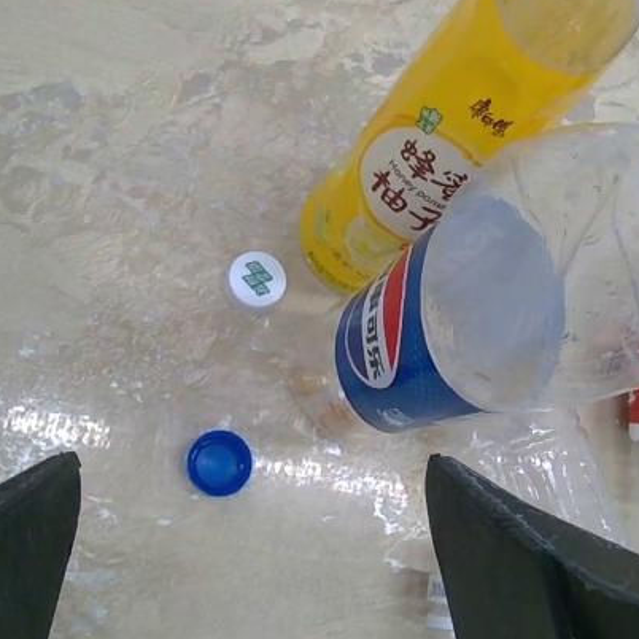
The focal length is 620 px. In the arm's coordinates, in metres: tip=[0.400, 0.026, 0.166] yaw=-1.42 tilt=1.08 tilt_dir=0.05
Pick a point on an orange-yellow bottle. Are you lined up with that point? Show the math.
Orange-yellow bottle: at (520, 48)
Where the gripper would land if it went straight down: (203, 491)
Error right in the image: about 0.066 m
Error up in the image: about 0.109 m
Image right, in the arm's axes = (cos(yaw), sin(yaw)) = (cos(-1.42), sin(-1.42)) = (0.150, -0.989)
Image up, in the arm's axes = (-sin(yaw), cos(yaw)) = (0.989, 0.150)
Move = error right * image right + error up * image up = 0.066 * (0.150, -0.989) + 0.109 * (0.989, 0.150) = (0.118, -0.049) m
New position = tip + move = (0.400, 0.026) + (0.118, -0.049) = (0.518, -0.023) m
Distance to move = sqrt(0.118^2 + (-0.049)^2) = 0.128 m
Lined up (within 0.02 m)? 0.128 >= 0.02, so no
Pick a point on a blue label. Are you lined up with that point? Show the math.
Blue label: at (393, 385)
Where the gripper would land if it went straight down: (203, 491)
Error right in the image: about 0.054 m
Error up in the image: about 0.031 m
Image right, in the arm's axes = (cos(yaw), sin(yaw)) = (cos(-1.42), sin(-1.42)) = (0.150, -0.989)
Image up, in the arm's axes = (-sin(yaw), cos(yaw)) = (0.989, 0.150)
Move = error right * image right + error up * image up = 0.054 * (0.150, -0.989) + 0.031 * (0.989, 0.150) = (0.039, -0.049) m
New position = tip + move = (0.400, 0.026) + (0.039, -0.049) = (0.439, -0.023) m
Distance to move = sqrt(0.039^2 + (-0.049)^2) = 0.063 m
Lined up (within 0.02 m)? 0.063 >= 0.02, so no
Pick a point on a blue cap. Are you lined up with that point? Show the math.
Blue cap: at (220, 461)
Where the gripper would land if it went straight down: (203, 491)
Error right in the image: about 0.008 m
Error up in the image: about 0.014 m
Image right, in the arm's axes = (cos(yaw), sin(yaw)) = (cos(-1.42), sin(-1.42)) = (0.150, -0.989)
Image up, in the arm's axes = (-sin(yaw), cos(yaw)) = (0.989, 0.150)
Move = error right * image right + error up * image up = 0.008 * (0.150, -0.989) + 0.014 * (0.989, 0.150) = (0.015, -0.006) m
New position = tip + move = (0.400, 0.026) + (0.015, -0.006) = (0.415, 0.020) m
Distance to move = sqrt(0.015^2 + (-0.006)^2) = 0.016 m
Lined up (within 0.02 m)? 0.016 < 0.02, so yes
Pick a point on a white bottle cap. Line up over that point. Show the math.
White bottle cap: at (255, 278)
Where the gripper would land if it went straight down: (203, 491)
Error right in the image: about 0.022 m
Error up in the image: about 0.102 m
Image right, in the arm's axes = (cos(yaw), sin(yaw)) = (cos(-1.42), sin(-1.42)) = (0.150, -0.989)
Image up, in the arm's axes = (-sin(yaw), cos(yaw)) = (0.989, 0.150)
Move = error right * image right + error up * image up = 0.022 * (0.150, -0.989) + 0.102 * (0.989, 0.150) = (0.104, -0.006) m
New position = tip + move = (0.400, 0.026) + (0.104, -0.006) = (0.504, 0.020) m
Distance to move = sqrt(0.104^2 + (-0.006)^2) = 0.104 m
Lined up before moving (within 0.02 m)? 0.104 >= 0.02, so no
